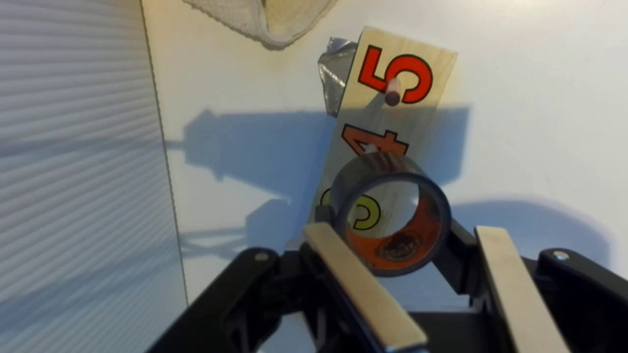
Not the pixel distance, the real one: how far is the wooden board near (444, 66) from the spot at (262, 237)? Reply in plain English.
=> Approximately 17.8 centimeters.
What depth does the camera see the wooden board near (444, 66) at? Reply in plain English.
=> Depth: 19.8 centimeters.
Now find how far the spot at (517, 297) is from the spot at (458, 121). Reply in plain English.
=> Roughly 14.6 centimeters in a straight line.
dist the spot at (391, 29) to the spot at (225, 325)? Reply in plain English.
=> Looks like 18.5 centimeters.
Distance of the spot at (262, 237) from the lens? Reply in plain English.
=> Maybe 28.3 centimeters.
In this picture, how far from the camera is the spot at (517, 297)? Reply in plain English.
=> I'd say 9.1 centimeters.
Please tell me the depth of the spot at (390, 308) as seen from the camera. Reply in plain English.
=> I'd say 8.4 centimeters.
